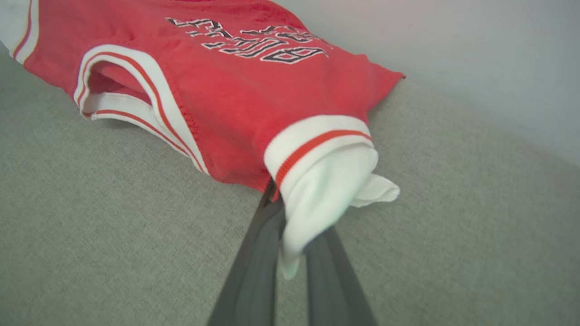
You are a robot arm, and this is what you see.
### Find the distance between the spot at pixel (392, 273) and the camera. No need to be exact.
Maybe 16 cm.

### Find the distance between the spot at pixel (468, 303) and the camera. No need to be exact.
Maybe 15 cm.

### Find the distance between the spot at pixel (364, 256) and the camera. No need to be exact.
Maybe 17 cm.

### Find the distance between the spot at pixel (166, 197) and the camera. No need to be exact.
Maybe 18 cm.

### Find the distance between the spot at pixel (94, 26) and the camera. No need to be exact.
Maybe 17 cm.

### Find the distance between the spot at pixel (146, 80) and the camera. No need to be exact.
Maybe 14 cm.

